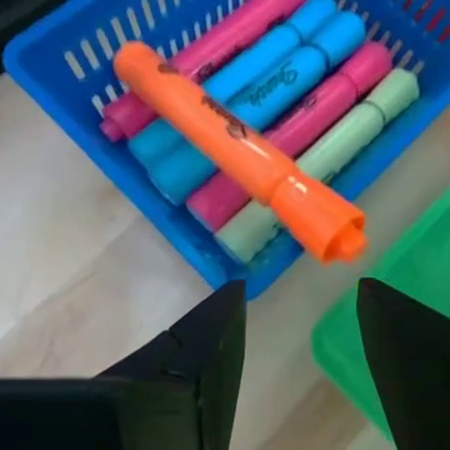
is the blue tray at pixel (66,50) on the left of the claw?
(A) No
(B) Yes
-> (B) Yes
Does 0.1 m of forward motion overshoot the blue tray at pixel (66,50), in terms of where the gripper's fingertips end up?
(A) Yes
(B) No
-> (A) Yes
